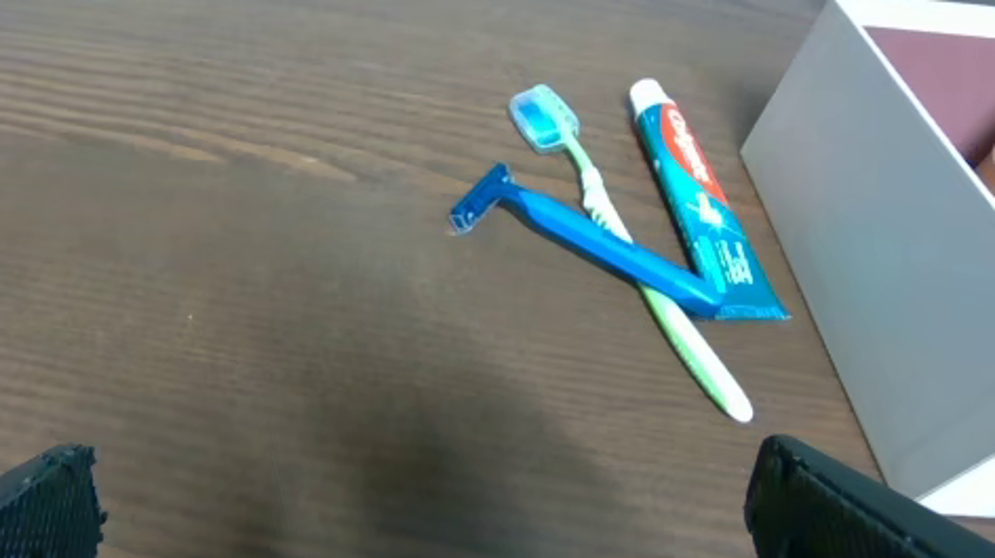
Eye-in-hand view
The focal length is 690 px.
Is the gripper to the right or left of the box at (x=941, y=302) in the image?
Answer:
left
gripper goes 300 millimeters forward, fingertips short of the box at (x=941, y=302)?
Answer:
No.
